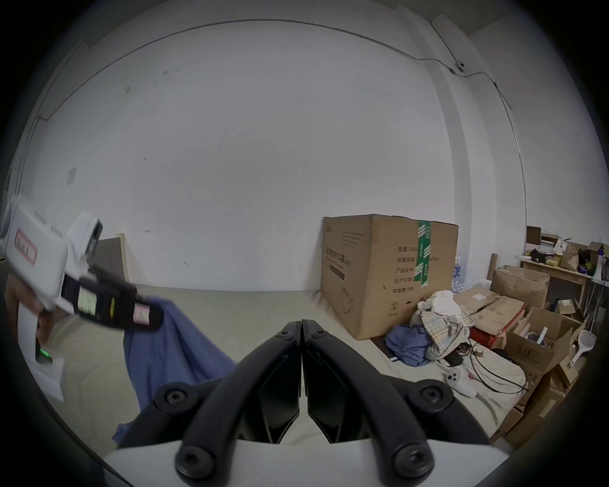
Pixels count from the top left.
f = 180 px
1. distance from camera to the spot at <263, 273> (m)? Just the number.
1.162
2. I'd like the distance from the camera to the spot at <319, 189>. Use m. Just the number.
1.165
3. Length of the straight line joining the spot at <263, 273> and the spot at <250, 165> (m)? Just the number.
0.710
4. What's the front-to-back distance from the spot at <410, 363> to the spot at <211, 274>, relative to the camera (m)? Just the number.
0.643
